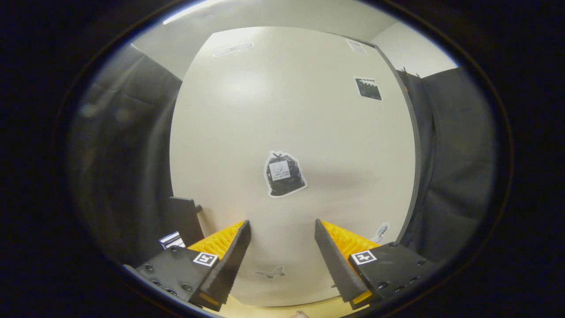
(1) What is the distance between pixel 250,157 and pixel 306,225, measured point to point?
1) 10.3 centimeters 2) 14.5 centimeters
Solution: 1
(2) depth from camera for pixel 395,141
1) 3.7 centimeters 2) 1.8 centimeters 3) 7.3 centimeters 4) 14.5 centimeters
Solution: 4
(3) Distance, pixel 307,137 to pixel 269,167?
1) 2.1 centimeters 2) 5.2 centimeters 3) 3.3 centimeters
Solution: 2
(4) Measure how far pixel 388,117 and pixel 364,148 are from each other.
1) 12.2 centimeters 2) 21.8 centimeters 3) 6.8 centimeters 4) 39.0 centimeters
Solution: 3
(5) Tell me the distance from the viewpoint to pixel 269,167.
1) 4.6 centimeters 2) 6.7 centimeters 3) 9.8 centimeters 4) 14.4 centimeters
Solution: 4
(6) the depth at pixel 307,137?
1) 1.4 centimeters 2) 6.6 centimeters 3) 3.0 centimeters 4) 14.4 centimeters
Solution: 4
